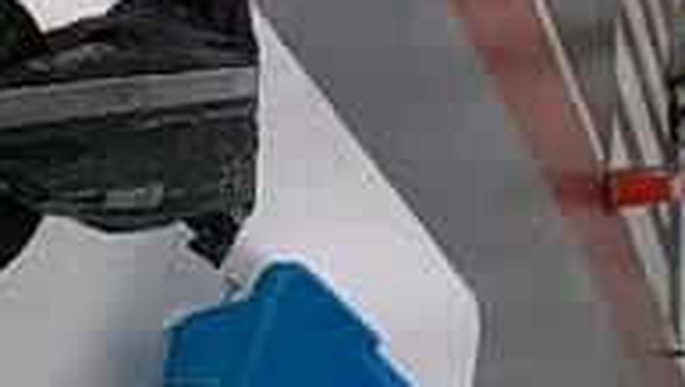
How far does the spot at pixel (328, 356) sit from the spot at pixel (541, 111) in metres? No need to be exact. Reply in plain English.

From the spot at pixel (541, 111) to the spot at pixel (328, 356) it is 3.6 m.

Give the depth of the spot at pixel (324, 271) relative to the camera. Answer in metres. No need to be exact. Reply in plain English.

From the viewpoint of this photo, the spot at pixel (324, 271) is 0.6 m away.

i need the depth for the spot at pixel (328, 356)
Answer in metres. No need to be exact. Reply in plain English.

In this image, the depth of the spot at pixel (328, 356) is roughly 0.5 m.

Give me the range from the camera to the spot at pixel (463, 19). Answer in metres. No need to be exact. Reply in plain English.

The picture puts the spot at pixel (463, 19) at a depth of 3.1 m.

